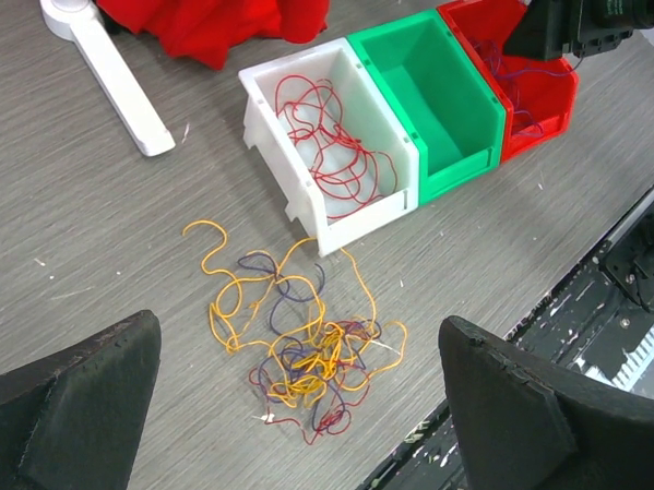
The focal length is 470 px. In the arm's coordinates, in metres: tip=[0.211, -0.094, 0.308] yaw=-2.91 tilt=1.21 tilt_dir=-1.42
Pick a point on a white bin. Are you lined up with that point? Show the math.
White bin: at (330, 60)
Spot straight below the gripper: (232, 388)
Error right in the image ≈ 0.079 m
Error up in the image ≈ 0.316 m
Image right, in the arm's axes = (cos(yaw), sin(yaw)) = (cos(-2.91), sin(-2.91)) = (-0.973, -0.230)
Image up, in the arm's axes = (-sin(yaw), cos(yaw)) = (0.230, -0.973)
Move = error right · image right + error up · image up = 0.079 · (-0.973, -0.230) + 0.316 · (0.230, -0.973) = (-0.004, -0.326) m
Goal = tip + move = (0.211, -0.094) + (-0.004, -0.326) = (0.207, -0.420) m
Length of the move = √((-0.004)² + (-0.326)²) = 0.326 m
Lined up (within 0.02 m)? 0.326 ≥ 0.02, so no
